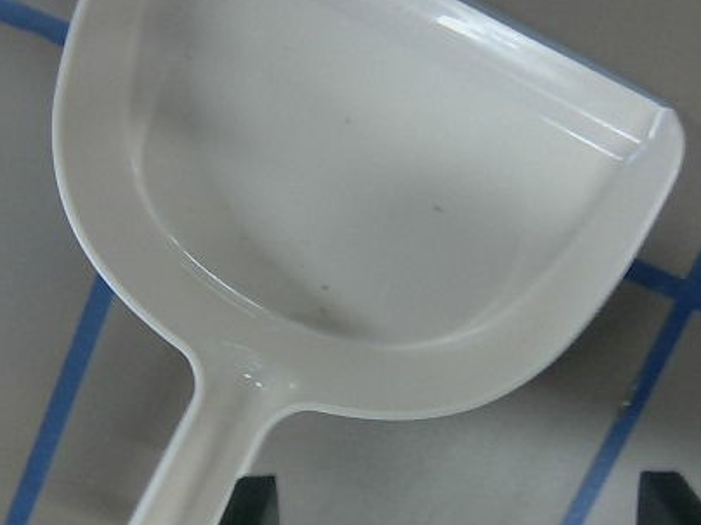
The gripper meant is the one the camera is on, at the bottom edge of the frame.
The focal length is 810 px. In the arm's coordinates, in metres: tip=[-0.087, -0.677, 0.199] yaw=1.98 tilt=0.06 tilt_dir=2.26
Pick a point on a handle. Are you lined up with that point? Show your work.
Handle: at (238, 402)
Going straight down, the gripper lands at: (411, 309)
Gap right in the image ≈ -0.070 m
Gap up in the image ≈ -0.028 m
Image right, in the arm's axes = (cos(yaw), sin(yaw)) = (cos(1.98), sin(1.98)) = (-0.398, 0.917)
Image up, in the arm's axes = (-sin(yaw), cos(yaw)) = (-0.917, -0.398)
Move = gap right × image right + gap up × image up = -0.070 × (-0.398, 0.917) + (-0.028) × (-0.917, -0.398) = (0.054, -0.053) m
Target = tip + move = (-0.087, -0.677) + (0.054, -0.053) = (-0.033, -0.730) m
Distance to move = √(0.054² + (-0.053)²) = 0.076 m
Lined up (within 0.02 m)? 0.076 ≥ 0.02, so no
